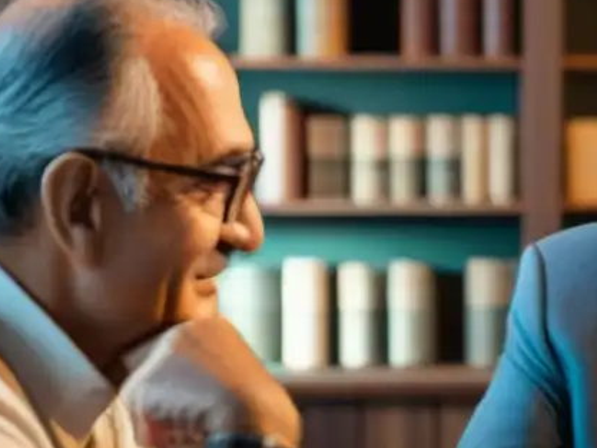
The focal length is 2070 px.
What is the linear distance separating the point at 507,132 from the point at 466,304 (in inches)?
17.1

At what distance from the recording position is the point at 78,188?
157cm

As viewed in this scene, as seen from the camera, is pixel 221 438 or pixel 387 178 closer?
pixel 221 438

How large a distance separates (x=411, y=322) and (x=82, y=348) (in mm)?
3343

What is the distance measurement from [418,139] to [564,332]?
2.68 metres

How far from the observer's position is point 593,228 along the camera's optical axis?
2.46 meters

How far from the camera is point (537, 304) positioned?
2358 mm

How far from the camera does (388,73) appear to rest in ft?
17.2

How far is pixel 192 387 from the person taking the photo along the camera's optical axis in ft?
5.11

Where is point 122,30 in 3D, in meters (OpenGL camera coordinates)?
(-0.13, 0.15, -1.58)

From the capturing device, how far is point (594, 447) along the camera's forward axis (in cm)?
227

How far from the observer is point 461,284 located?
5.25 m

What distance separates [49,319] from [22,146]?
13 centimetres

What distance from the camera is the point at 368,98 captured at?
5.24 metres

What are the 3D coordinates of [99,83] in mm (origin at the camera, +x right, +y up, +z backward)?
(-149, 105, -1574)

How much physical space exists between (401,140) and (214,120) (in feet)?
11.1

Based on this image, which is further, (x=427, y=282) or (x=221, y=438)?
(x=427, y=282)

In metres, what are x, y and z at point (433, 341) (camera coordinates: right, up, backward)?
(0.32, -0.28, -4.98)

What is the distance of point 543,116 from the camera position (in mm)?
4903

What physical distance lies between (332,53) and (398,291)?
1.94 ft
